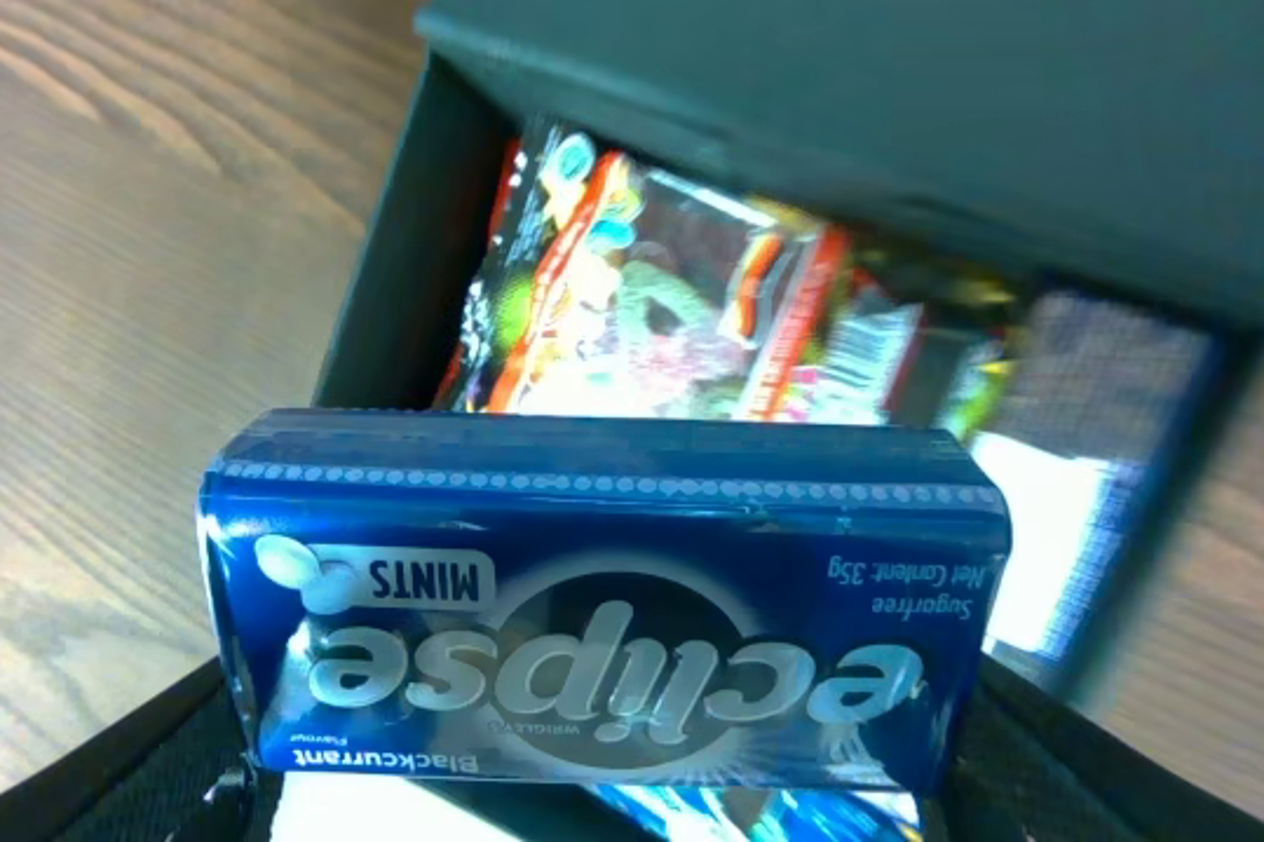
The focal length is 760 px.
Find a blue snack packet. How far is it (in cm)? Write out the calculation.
Location: (535, 596)
Edge pixels: (209, 589), (987, 612)
Apparent size = sqrt((987 - 209)^2 + (612 - 589)^2) = 778 px
True size ≈ 7.5 cm
Depth = focal length * true size / apparent size = 760 * 7.5 / 778 = 7.3 cm
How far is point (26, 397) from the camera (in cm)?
32.2
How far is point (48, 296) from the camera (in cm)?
31.5
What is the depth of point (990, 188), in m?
0.156
